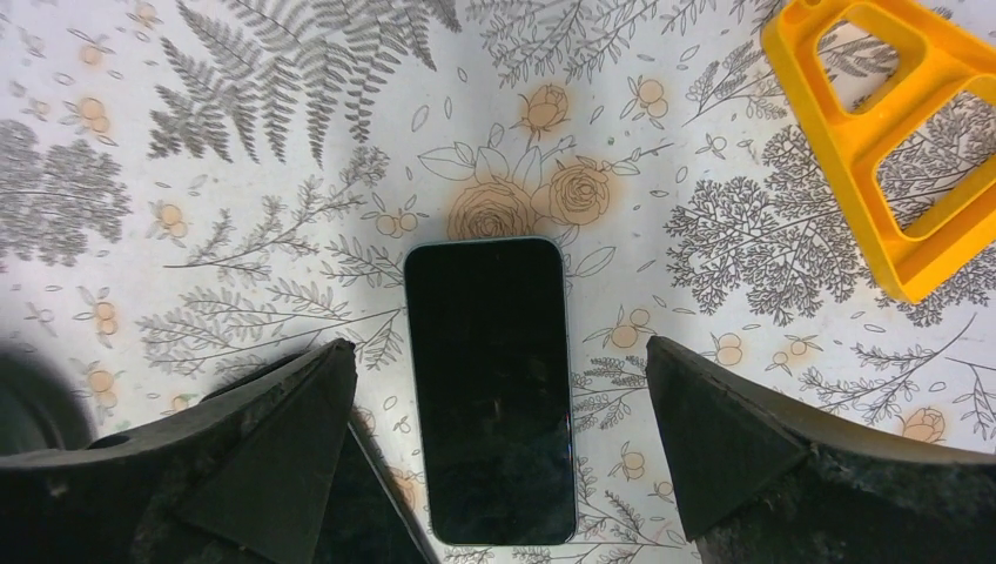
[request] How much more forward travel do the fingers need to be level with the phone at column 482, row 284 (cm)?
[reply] 6.2 centimetres
